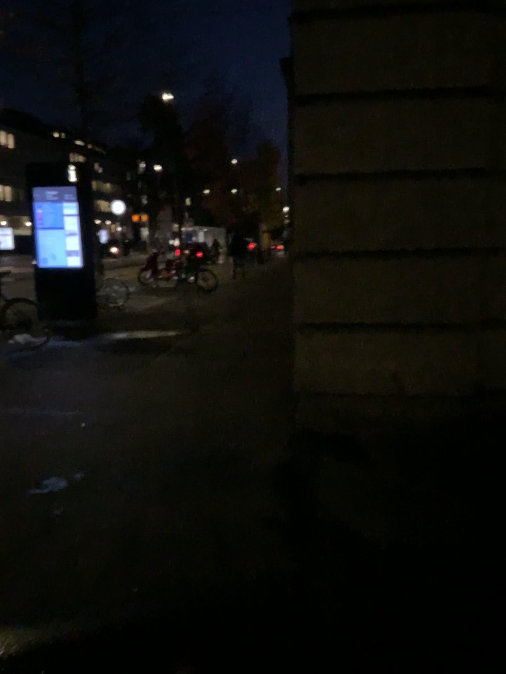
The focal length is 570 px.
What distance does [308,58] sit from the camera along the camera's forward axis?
12.0ft

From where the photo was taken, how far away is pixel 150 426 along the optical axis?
4.23m

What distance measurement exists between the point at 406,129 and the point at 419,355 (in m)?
1.51

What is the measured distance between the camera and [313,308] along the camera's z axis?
12.9 ft

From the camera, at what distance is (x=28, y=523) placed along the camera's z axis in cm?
276

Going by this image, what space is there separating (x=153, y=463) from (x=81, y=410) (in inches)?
52.0

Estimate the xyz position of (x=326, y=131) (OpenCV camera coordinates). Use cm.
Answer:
(50, -132, 375)

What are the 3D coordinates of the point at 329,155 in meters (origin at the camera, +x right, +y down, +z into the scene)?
(0.52, -1.17, 3.79)

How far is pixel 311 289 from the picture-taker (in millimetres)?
3906

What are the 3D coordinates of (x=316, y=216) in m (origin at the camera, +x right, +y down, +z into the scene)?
(0.44, -0.77, 3.84)

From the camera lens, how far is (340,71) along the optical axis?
3.66m

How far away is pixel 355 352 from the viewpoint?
3.98 m

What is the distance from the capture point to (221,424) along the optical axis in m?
4.33

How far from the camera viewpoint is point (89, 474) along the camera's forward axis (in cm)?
337
